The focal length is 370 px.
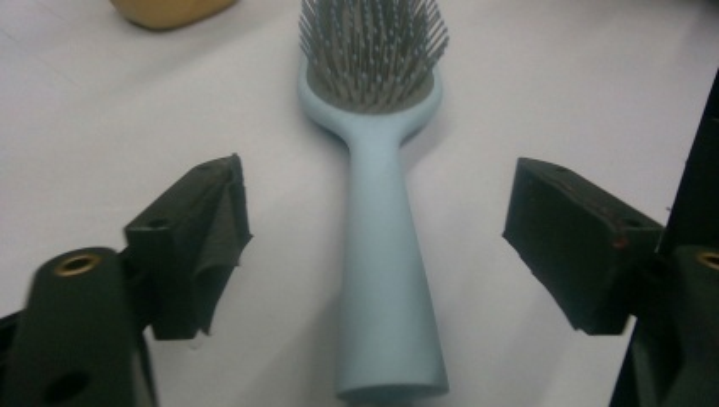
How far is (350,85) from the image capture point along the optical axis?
0.229 m

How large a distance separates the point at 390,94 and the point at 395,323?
0.490 ft

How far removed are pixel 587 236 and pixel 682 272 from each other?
1.8cm

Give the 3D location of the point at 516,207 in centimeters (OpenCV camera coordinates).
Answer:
(4.6, 0.1, 10.9)

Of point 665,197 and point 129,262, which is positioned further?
point 665,197

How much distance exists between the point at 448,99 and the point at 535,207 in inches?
7.56

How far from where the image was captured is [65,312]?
0.198 ft

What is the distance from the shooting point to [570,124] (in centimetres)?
26.0

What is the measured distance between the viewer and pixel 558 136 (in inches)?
9.92

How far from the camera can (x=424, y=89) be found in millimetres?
242

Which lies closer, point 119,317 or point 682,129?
point 119,317

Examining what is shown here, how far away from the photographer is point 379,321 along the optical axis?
13.1 cm

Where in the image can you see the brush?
(382, 211)

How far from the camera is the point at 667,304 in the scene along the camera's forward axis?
0.068m

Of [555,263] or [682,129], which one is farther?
[682,129]

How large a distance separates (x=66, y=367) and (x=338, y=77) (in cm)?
20.7

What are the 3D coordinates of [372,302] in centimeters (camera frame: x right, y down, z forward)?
(0.5, 3.7, 13.9)

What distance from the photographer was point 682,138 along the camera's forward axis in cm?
25.9
